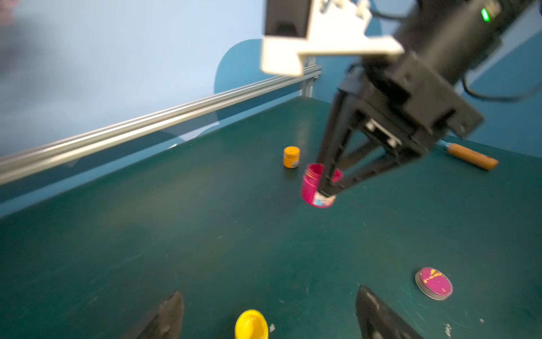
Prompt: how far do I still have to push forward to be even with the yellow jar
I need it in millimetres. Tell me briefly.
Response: Roughly 47mm.

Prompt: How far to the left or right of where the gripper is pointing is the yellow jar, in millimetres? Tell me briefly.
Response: For the yellow jar: 15mm left.

